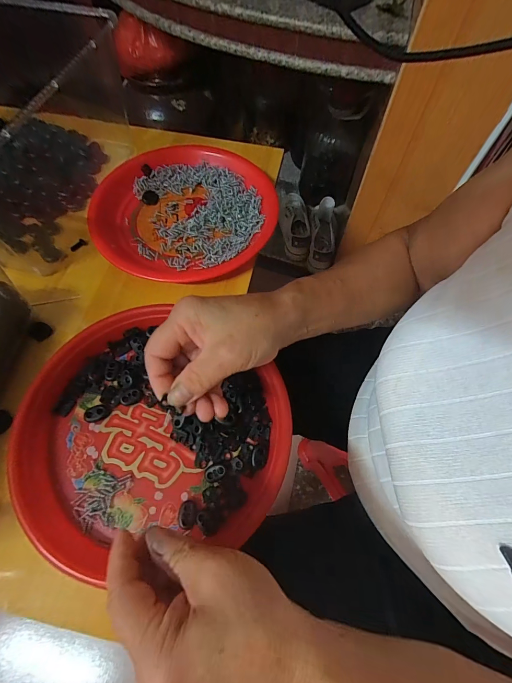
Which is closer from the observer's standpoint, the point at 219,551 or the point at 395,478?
the point at 219,551

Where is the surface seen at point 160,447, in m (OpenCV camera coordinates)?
(-0.089, 0.099, 0.296)

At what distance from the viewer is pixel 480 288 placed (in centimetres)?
19.3

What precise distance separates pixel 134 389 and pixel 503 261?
0.31m

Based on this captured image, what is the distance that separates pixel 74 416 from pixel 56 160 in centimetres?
36.9

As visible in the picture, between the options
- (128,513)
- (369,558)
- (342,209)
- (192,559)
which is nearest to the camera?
(192,559)

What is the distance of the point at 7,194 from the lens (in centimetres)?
41.7

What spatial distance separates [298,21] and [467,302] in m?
0.57

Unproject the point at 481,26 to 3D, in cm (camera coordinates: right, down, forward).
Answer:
(30.0, -41.8, 42.3)

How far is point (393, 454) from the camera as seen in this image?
0.22 metres

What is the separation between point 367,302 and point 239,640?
0.26 metres

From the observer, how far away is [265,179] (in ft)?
1.44

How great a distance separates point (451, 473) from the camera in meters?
0.18

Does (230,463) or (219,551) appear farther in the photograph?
(230,463)

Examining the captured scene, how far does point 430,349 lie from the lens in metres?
0.21

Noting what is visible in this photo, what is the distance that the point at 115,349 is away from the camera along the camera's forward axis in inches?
13.23

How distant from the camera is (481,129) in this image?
523 millimetres

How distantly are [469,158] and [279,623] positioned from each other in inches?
28.44

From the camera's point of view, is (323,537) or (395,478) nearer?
(395,478)

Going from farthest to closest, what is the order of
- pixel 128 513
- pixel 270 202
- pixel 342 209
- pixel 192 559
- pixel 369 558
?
pixel 342 209 > pixel 270 202 > pixel 369 558 > pixel 128 513 > pixel 192 559

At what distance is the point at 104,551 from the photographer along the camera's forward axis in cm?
25.9

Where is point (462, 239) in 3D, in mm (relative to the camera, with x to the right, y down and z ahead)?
(156, -77, 240)

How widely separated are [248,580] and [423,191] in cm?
70.5
